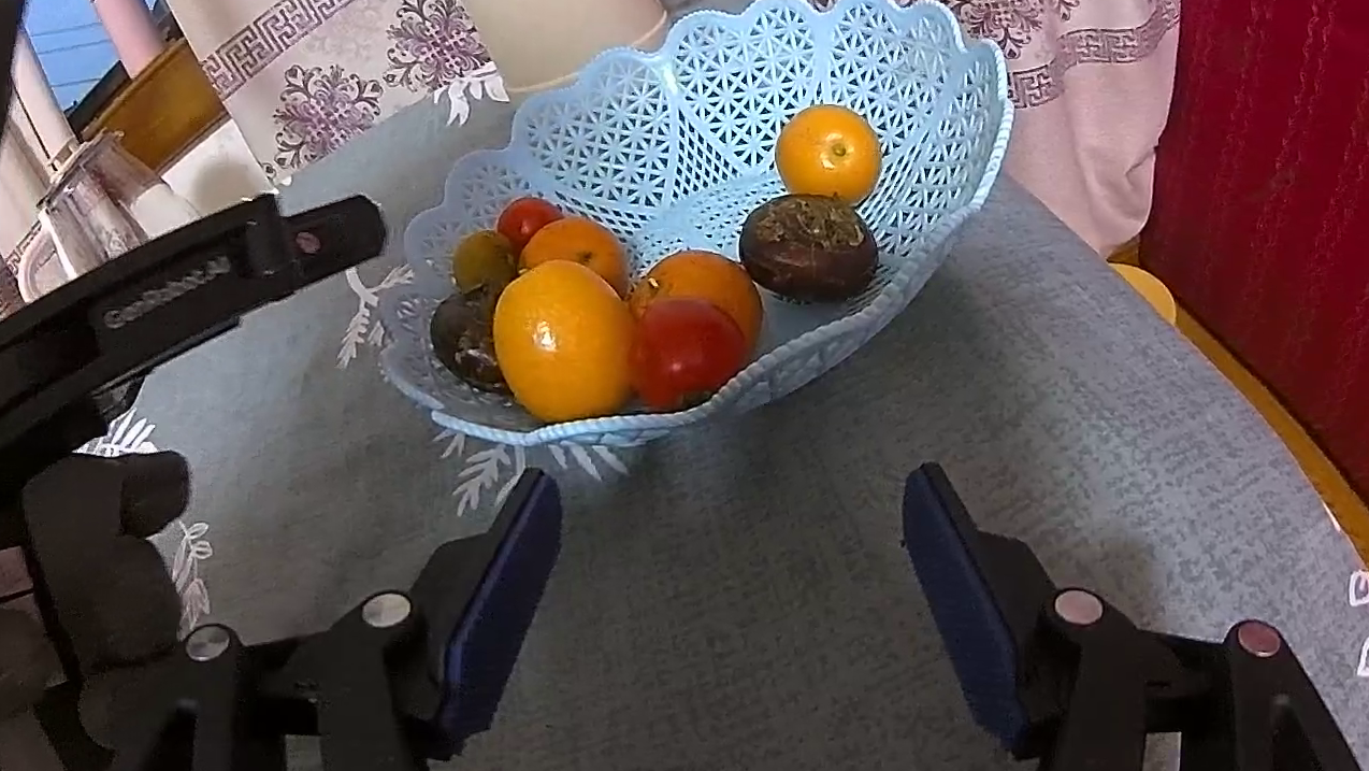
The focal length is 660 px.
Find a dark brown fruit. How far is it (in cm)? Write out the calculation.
Position in the image: (801, 244)
Opposite edges: (739, 248), (876, 248)
Apparent size = 876 - 739 = 137 px
True size ~ 4.0 cm
Distance = focal length * true size / apparent size = 660 * 4.0 / 137 = 19.3 cm
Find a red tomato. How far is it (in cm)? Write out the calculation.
Position in the image: (687, 346)
Opposite edges: (631, 354), (748, 354)
Apparent size = 748 - 631 = 117 px
True size ~ 2.8 cm
Distance = focal length * true size / apparent size = 660 * 2.8 / 117 = 15.8 cm
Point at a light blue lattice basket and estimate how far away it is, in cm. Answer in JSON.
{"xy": [658, 147], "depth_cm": 28.7}
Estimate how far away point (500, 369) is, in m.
0.167
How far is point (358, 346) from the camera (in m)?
0.285
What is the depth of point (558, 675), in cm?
13.7
